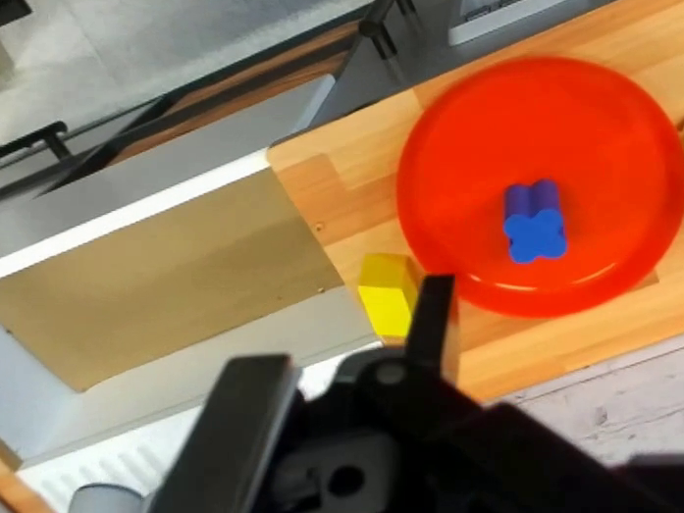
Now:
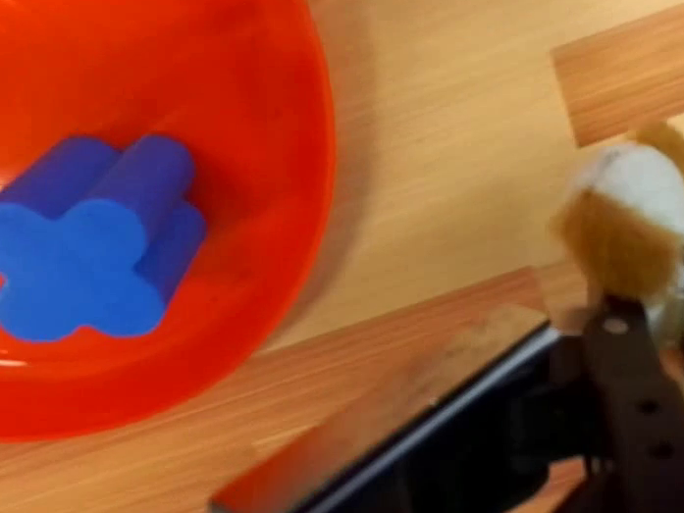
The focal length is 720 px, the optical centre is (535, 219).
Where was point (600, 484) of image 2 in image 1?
on the gripper
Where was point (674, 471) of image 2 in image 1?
on the gripper
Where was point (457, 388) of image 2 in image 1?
on the gripper
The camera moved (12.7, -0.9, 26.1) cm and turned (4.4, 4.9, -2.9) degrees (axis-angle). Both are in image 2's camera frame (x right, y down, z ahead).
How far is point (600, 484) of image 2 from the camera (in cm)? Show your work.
Match in image 1: it moves with the camera, so can't triangulate
Estimated depth ≈ 9.4 cm
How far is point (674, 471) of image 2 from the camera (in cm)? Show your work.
Match in image 1: it moves with the camera, so can't triangulate
Estimated depth ≈ 8.5 cm
